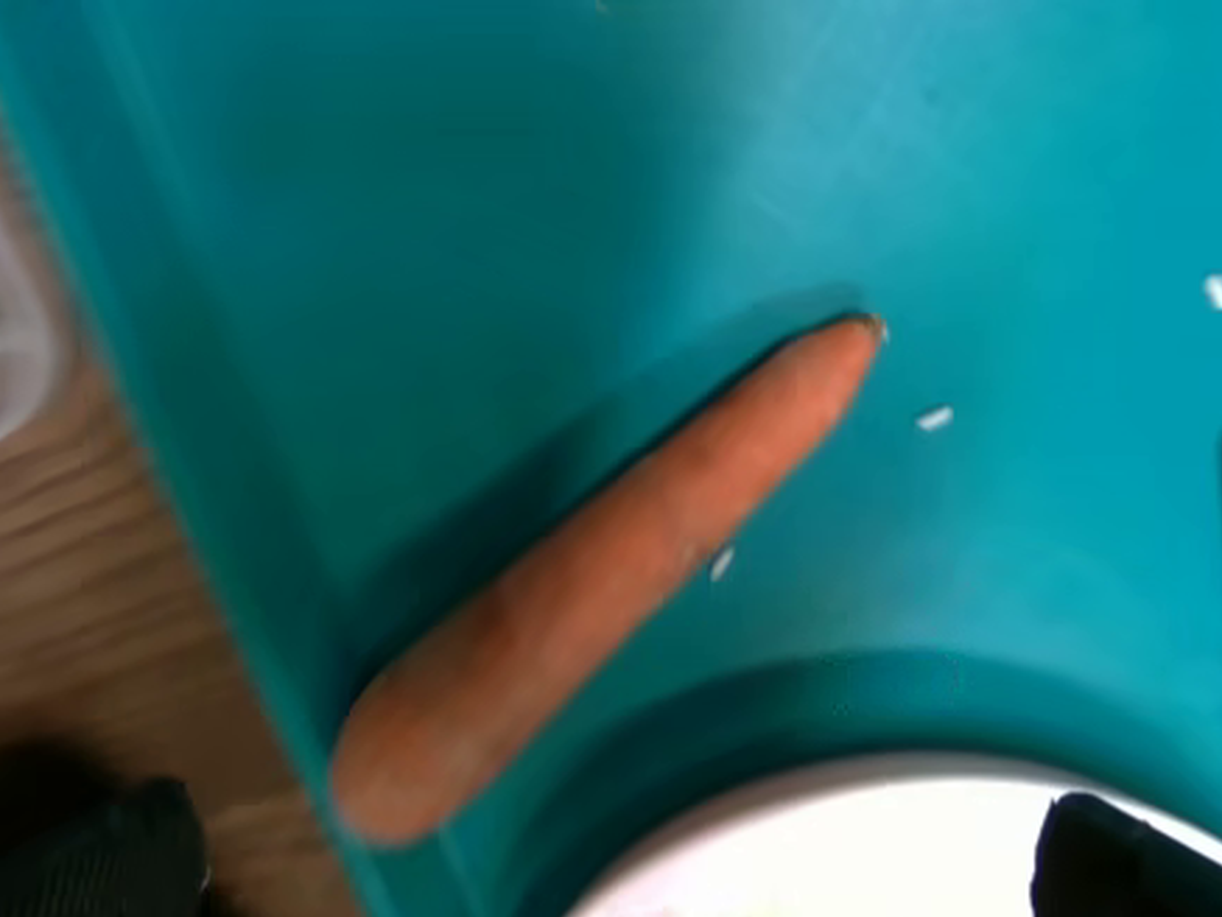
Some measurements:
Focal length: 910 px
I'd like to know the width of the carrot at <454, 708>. That'd be about 21 mm.
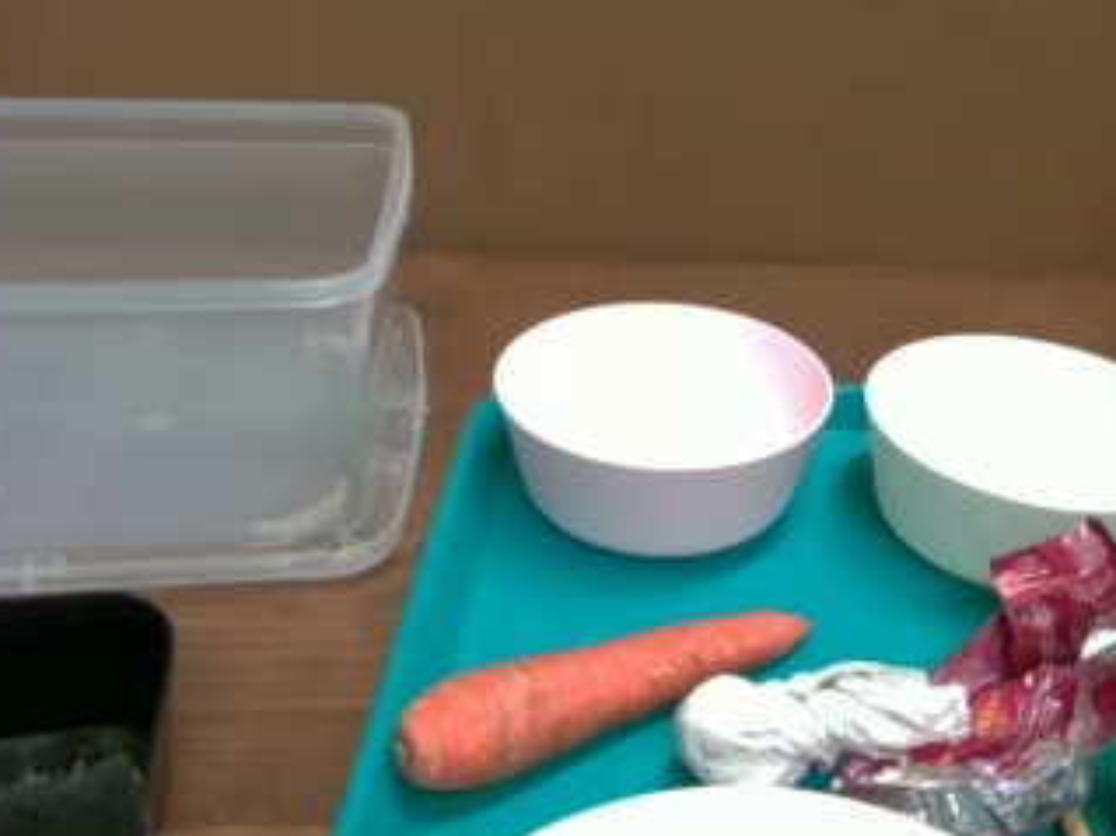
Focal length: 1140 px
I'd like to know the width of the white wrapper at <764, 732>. That'd be about 24 mm.
